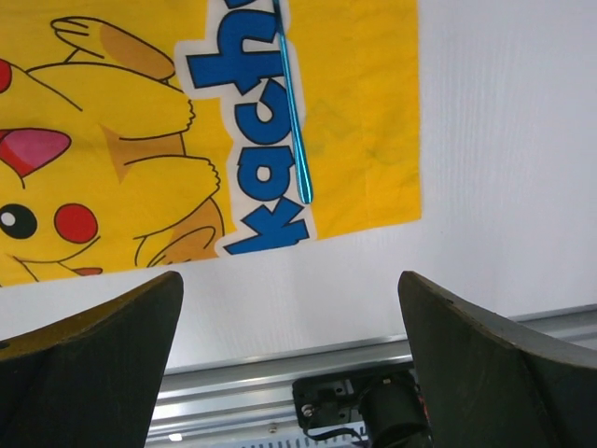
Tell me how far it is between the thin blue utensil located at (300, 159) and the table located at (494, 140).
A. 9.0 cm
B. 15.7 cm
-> B
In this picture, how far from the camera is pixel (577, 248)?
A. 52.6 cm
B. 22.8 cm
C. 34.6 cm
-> C
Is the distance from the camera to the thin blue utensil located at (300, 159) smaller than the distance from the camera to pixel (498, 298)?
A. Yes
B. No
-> A
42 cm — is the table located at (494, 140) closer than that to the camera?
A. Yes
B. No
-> A
